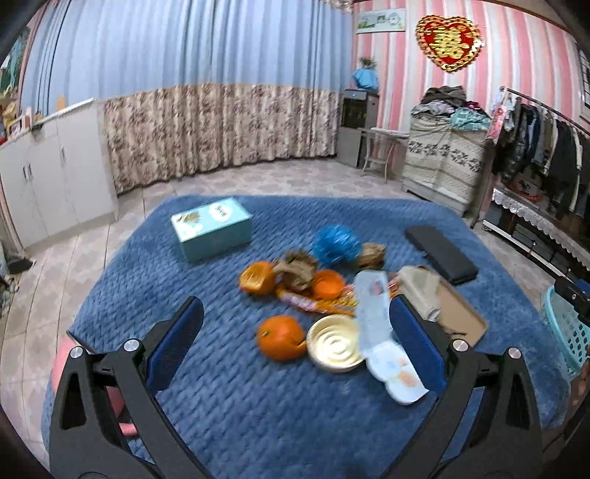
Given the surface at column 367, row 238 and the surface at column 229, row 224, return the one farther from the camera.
The surface at column 367, row 238.
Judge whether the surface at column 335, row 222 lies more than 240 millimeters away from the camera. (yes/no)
Yes.
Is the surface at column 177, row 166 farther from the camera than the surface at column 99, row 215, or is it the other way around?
The surface at column 177, row 166.
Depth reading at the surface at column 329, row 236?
295 millimeters.
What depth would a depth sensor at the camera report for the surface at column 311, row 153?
2852 millimeters.
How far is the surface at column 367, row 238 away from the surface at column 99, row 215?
1743 millimeters.
